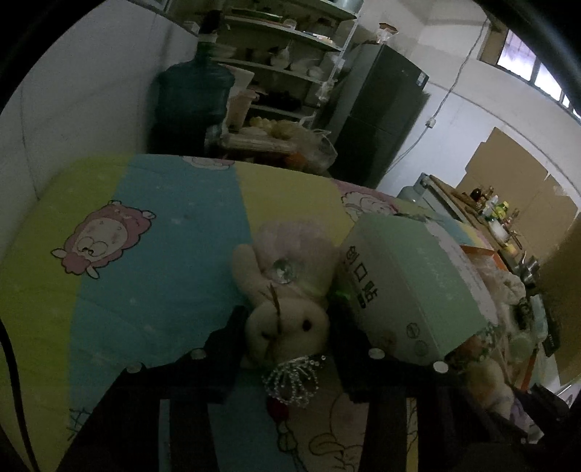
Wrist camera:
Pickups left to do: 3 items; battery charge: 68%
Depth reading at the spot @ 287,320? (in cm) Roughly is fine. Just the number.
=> 10
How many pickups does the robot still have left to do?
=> The robot has 3 items left to pick up.
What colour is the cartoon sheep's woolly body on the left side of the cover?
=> The sheep's woolly body is pink.
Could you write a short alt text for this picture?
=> A robot gripper reaches toward a soft toy beside a box on a cartoon-print cover, with shelves in the background.
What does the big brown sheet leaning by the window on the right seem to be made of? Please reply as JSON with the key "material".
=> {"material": "cardboard"}
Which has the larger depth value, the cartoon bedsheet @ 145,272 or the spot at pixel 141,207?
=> spot at pixel 141,207
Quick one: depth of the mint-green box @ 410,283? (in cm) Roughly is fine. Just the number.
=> 9
